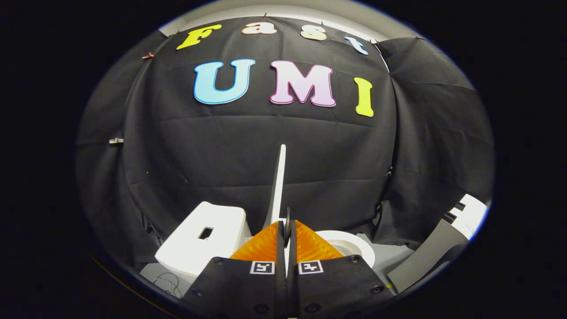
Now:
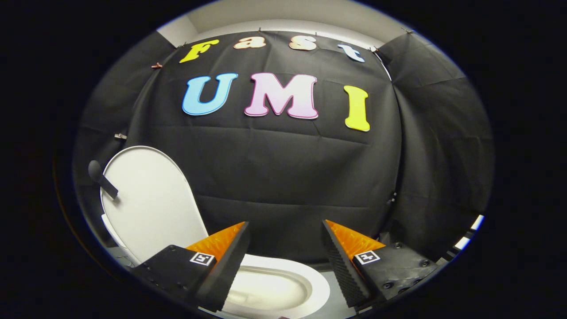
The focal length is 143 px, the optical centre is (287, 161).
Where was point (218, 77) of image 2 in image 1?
[232, 62]
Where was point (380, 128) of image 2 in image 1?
[381, 113]
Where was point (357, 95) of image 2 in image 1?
[364, 85]
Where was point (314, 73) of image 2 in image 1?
[328, 63]
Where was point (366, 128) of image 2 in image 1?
[371, 114]
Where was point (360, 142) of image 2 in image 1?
[367, 126]
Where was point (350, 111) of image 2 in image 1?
[359, 100]
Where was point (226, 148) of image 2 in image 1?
[254, 136]
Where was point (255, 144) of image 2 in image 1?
[283, 130]
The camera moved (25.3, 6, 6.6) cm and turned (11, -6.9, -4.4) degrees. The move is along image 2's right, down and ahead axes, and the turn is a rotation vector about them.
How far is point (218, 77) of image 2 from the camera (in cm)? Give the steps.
In image 1: (232, 62)
Lens distortion: too large to triangulate
Depth ~ 69.5 cm
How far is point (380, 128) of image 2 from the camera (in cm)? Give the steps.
In image 1: (381, 113)
Lens distortion: too large to triangulate
Depth ~ 76.9 cm
